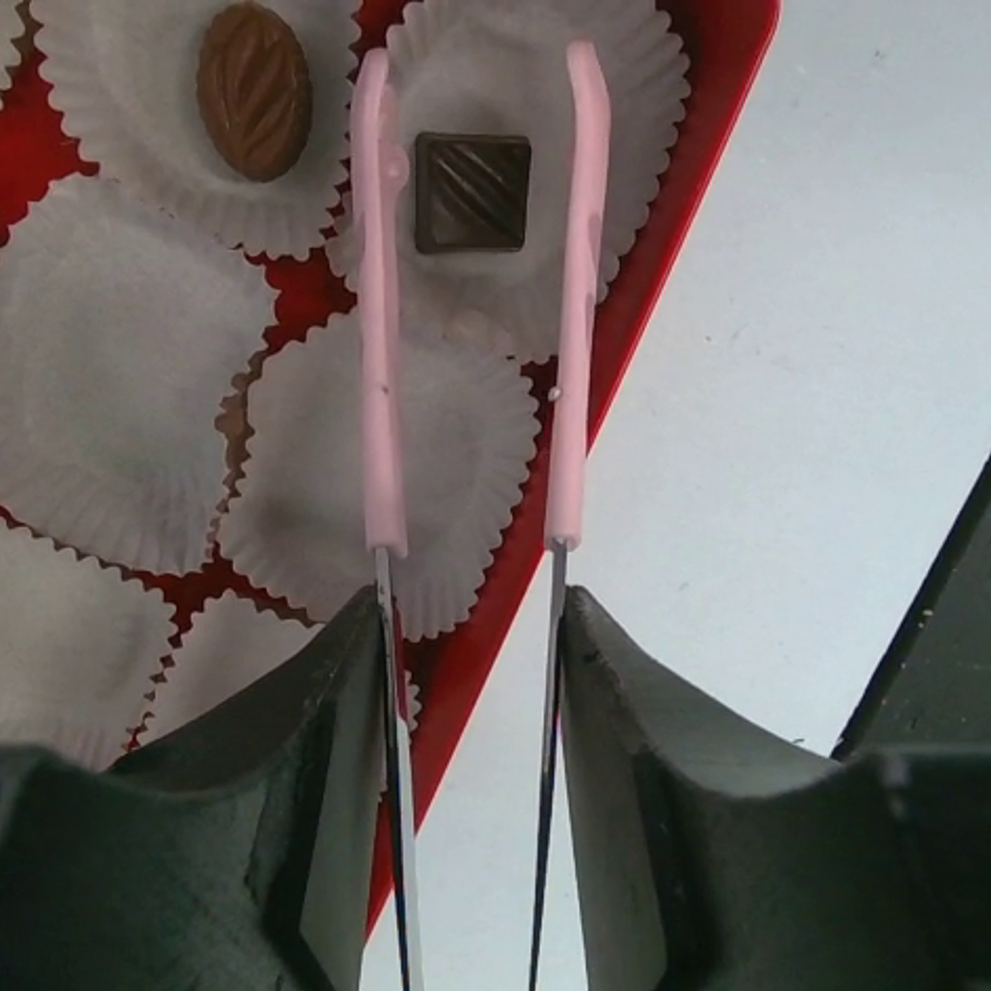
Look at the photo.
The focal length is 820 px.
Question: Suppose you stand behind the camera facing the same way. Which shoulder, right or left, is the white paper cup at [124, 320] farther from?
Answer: right

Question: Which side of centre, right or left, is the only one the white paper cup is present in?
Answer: left

